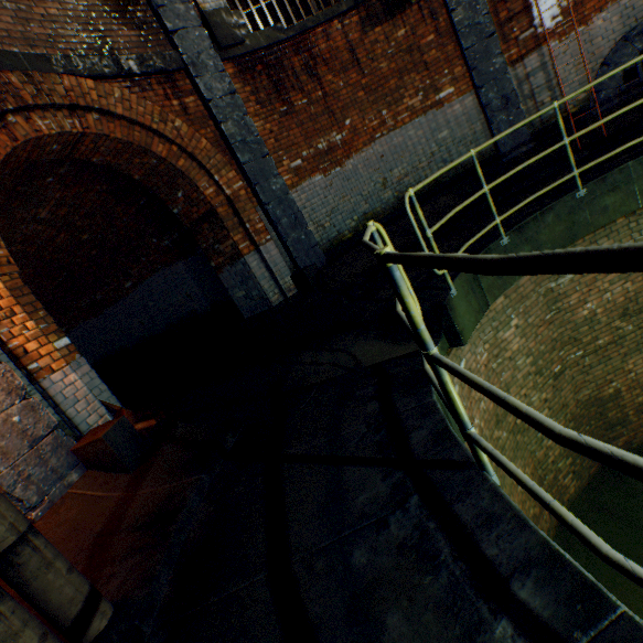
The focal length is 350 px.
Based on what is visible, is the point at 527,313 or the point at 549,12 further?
the point at 549,12

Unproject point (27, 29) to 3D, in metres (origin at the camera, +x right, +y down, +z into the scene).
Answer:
(-3.87, -3.84, 4.60)

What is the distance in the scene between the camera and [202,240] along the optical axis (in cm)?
674

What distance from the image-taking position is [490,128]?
797cm

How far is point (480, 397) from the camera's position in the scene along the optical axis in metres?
5.08

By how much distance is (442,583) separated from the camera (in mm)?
1412

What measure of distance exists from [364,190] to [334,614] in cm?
774

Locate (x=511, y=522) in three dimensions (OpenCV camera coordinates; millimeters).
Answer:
(799, 847, 1496)

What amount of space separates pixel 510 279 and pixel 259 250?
13.8 ft

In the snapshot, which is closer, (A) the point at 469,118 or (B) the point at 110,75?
(B) the point at 110,75

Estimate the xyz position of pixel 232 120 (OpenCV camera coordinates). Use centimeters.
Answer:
(-162, -362, 638)

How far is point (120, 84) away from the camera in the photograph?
541 centimetres

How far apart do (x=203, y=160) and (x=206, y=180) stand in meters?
0.32

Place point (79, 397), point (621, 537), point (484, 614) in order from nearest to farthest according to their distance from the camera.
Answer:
point (484, 614), point (79, 397), point (621, 537)

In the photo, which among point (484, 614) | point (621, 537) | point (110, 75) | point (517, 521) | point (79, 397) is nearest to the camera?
point (484, 614)

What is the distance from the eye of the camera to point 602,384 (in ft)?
20.9

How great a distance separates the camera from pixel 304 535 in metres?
1.97

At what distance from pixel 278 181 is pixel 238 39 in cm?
256

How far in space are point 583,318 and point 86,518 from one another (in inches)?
286

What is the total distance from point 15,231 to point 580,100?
42.3 feet

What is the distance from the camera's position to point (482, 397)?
5.12 m

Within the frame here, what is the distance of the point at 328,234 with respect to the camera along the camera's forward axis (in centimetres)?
763

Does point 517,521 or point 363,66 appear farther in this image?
point 363,66
